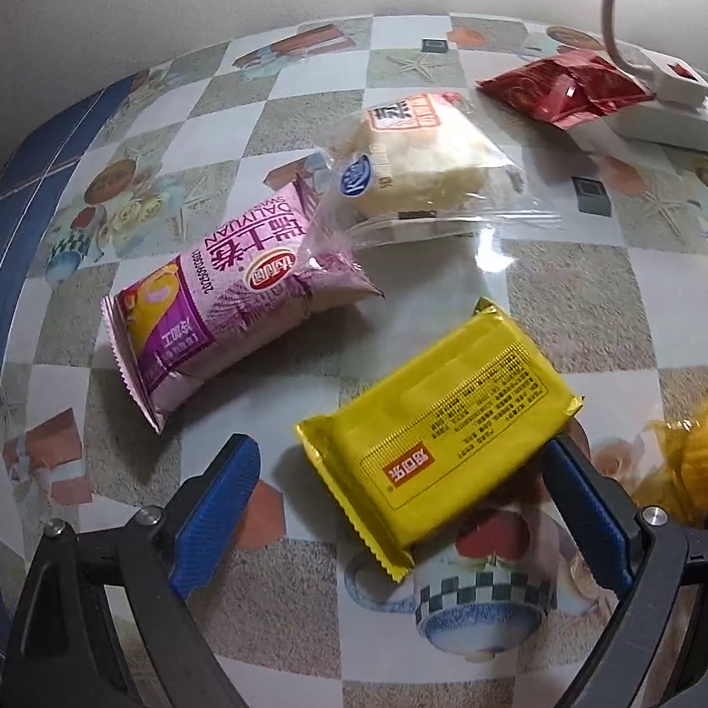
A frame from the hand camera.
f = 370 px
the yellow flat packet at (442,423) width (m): 0.050
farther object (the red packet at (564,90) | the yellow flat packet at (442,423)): red packet
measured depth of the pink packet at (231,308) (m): 0.113
